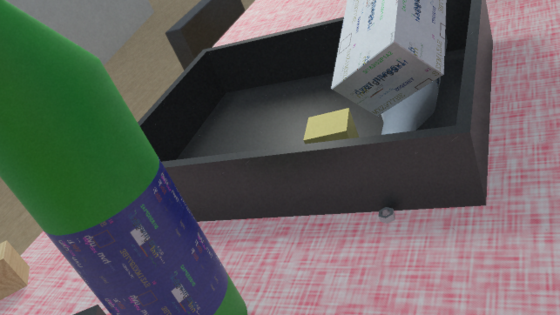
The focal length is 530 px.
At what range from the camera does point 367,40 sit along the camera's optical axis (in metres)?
0.487

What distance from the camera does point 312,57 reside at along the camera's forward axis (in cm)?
74.0

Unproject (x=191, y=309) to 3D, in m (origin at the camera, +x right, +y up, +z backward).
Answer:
(-0.063, -0.108, -0.381)

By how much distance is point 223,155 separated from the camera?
51.3cm

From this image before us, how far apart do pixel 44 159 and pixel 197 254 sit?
12.8 cm

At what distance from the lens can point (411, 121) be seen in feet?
1.660

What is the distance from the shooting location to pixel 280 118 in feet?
2.265

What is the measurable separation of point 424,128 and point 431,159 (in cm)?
13.5

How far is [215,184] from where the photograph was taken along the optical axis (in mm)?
528

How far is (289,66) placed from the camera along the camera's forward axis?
761 millimetres

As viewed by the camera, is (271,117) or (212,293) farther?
(271,117)

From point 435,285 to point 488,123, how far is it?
0.196 m

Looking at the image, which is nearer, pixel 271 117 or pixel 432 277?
pixel 432 277

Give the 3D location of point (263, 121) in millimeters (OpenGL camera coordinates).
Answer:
(-22, 48, -702)

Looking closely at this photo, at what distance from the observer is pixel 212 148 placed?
0.693 m

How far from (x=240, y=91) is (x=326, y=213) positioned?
356 mm
